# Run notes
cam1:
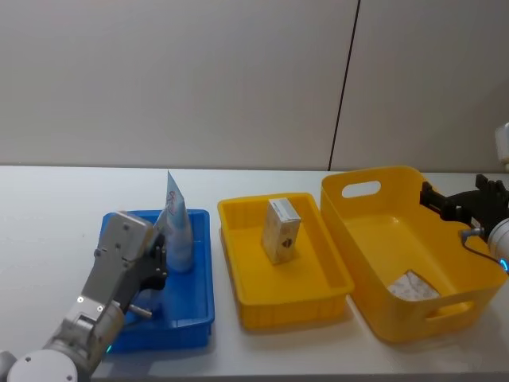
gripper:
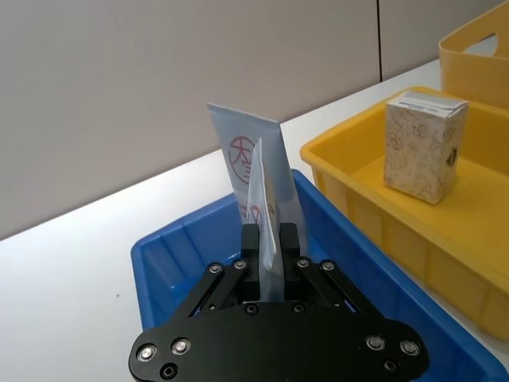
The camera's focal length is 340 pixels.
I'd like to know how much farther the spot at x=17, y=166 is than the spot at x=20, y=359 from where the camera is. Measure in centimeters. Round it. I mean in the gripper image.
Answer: The spot at x=17, y=166 sits 12 cm further back.
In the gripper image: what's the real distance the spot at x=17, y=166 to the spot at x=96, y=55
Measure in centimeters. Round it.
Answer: Estimated: 17 cm.
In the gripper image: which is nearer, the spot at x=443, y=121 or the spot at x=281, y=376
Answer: Looks like the spot at x=281, y=376.
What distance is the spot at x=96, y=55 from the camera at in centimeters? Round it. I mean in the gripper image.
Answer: Approximately 39 cm.
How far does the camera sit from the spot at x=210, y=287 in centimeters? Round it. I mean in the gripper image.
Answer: The spot at x=210, y=287 sits about 14 cm away.
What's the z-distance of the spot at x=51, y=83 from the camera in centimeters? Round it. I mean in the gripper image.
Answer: Maybe 39 cm.
